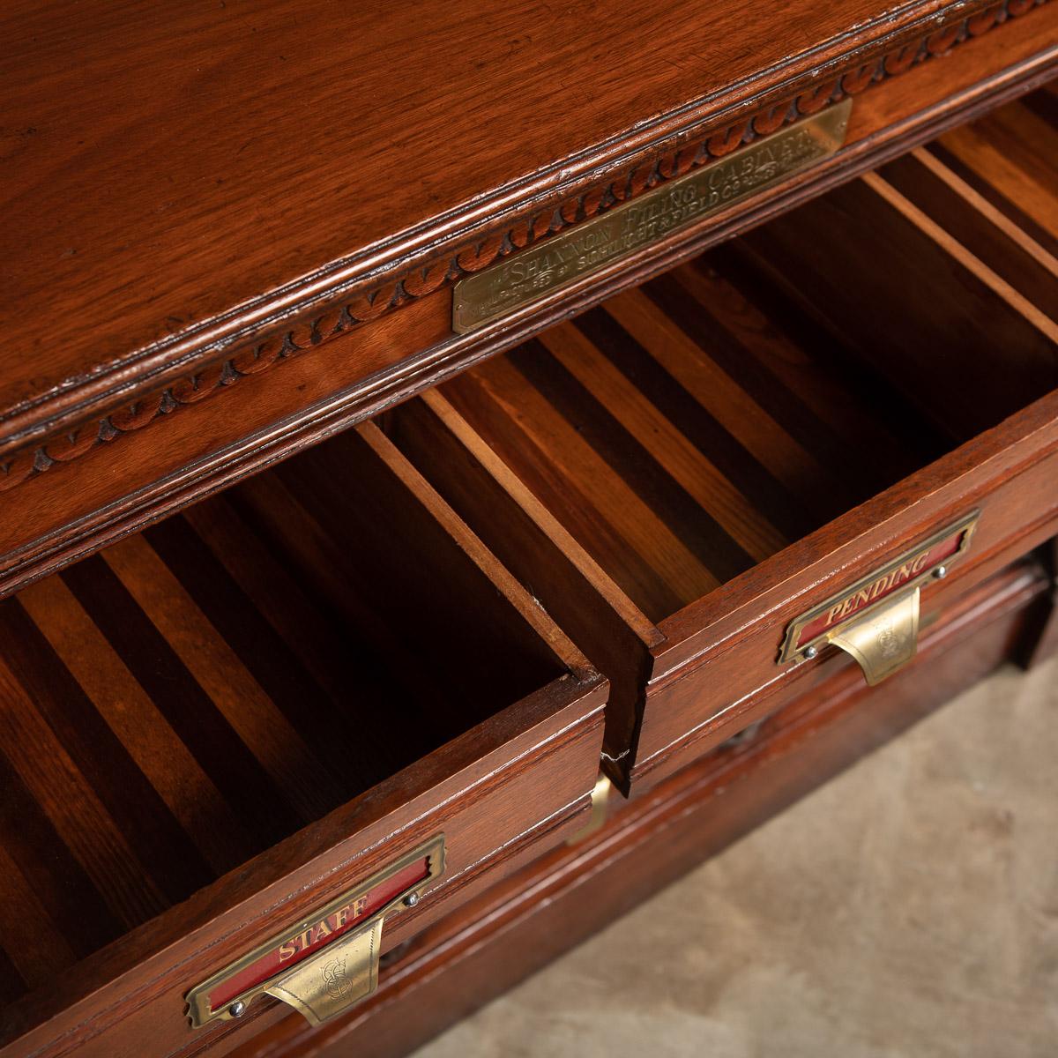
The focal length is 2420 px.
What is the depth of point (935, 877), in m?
1.144
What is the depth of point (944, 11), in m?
0.849
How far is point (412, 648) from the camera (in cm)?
91.8
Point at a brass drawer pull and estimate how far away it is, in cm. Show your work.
Position in the image: (322, 948)
Edges: (192, 1026), (443, 868)
Size in the image = √((443 - 192)² + (1026 - 868)²) = 297 px
Actual size ≈ 10.0 cm
Distance from the camera = focal length × actual size / size in the image = 2420 × 10.0 / 297 = 81.5 cm
